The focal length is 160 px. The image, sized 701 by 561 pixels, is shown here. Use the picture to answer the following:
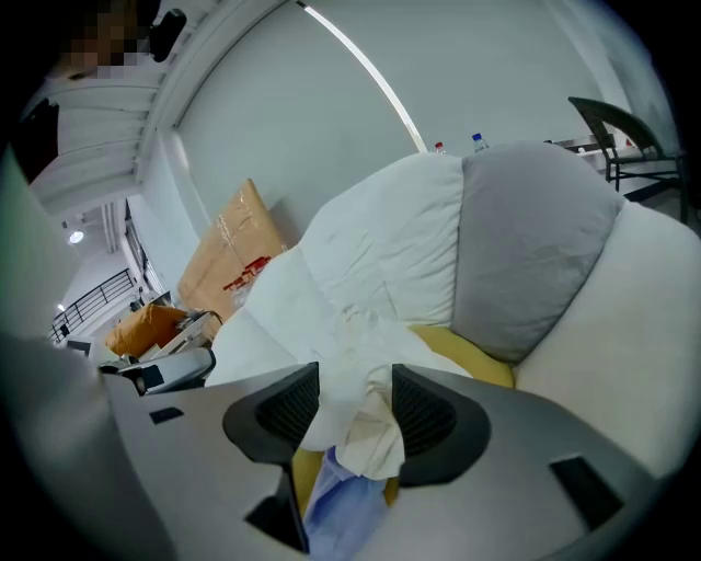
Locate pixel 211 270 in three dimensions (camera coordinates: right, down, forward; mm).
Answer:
(-1290, -109, 1239)

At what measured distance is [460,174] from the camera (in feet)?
0.791

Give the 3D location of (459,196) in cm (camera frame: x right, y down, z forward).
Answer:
(18.7, -15.1, 24.3)

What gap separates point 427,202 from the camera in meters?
0.265

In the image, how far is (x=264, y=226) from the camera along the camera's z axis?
916 mm

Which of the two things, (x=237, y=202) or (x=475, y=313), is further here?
(x=237, y=202)

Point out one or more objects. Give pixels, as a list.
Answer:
- white cloth (348, 366)

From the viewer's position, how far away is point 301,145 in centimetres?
86.1

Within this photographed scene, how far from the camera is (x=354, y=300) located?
0.381m

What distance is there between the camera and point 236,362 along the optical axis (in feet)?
1.089

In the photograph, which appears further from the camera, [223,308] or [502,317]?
[223,308]

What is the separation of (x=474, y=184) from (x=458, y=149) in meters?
0.833

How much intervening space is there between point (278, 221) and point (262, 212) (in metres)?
0.251

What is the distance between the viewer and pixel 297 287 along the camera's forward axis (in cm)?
43.3

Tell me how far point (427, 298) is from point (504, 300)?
138mm

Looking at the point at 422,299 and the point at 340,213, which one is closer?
the point at 422,299

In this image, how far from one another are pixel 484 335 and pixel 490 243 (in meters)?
0.127

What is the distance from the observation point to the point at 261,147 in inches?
35.82
